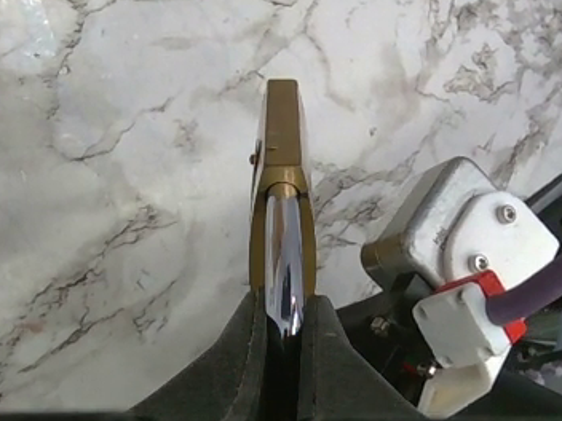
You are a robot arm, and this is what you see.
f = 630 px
point 299,238 range from camera ... 13 cm
more remote of point 374,96 and point 452,179 ... Point 374,96
camera-to-point 237,294 distance ... 32 cm
point 355,13 depth estimate ... 36 cm
distance from camera to point 318,144 ... 35 cm
point 225,48 depth value ... 30 cm
Euclidean distance point 225,48 to point 452,179 ... 17 cm
